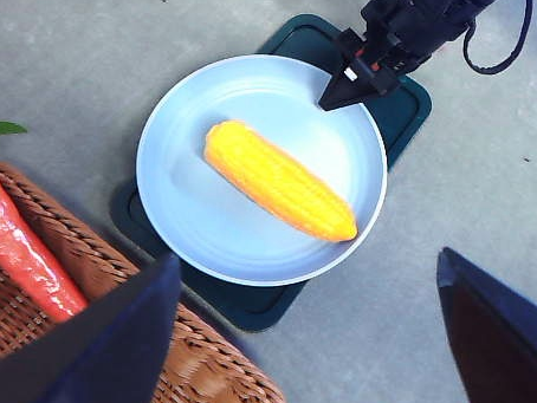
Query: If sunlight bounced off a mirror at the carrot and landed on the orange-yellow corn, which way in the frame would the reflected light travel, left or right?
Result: right
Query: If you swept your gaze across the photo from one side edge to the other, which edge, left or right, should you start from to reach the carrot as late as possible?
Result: right
